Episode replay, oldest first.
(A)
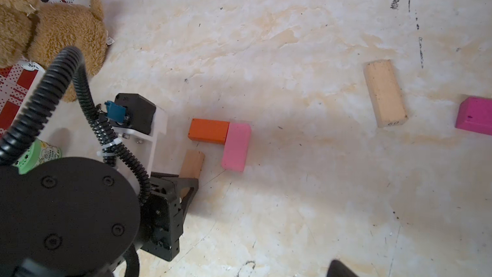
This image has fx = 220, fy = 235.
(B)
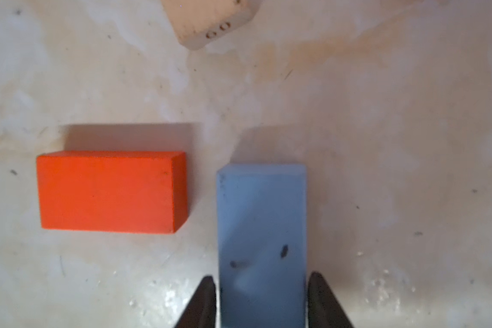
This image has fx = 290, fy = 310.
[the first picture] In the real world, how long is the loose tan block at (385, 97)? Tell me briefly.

79mm, roughly.

